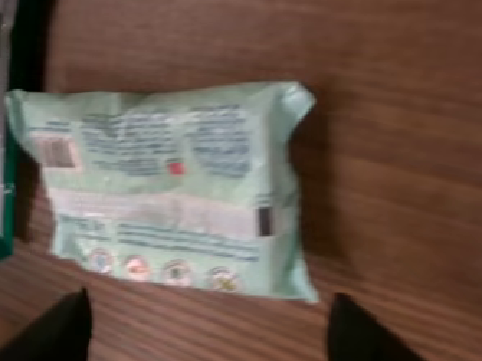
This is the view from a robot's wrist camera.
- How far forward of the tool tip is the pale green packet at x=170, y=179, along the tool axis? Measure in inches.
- I'd say 2.9 in.
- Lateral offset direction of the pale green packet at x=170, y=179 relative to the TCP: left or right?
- Left!
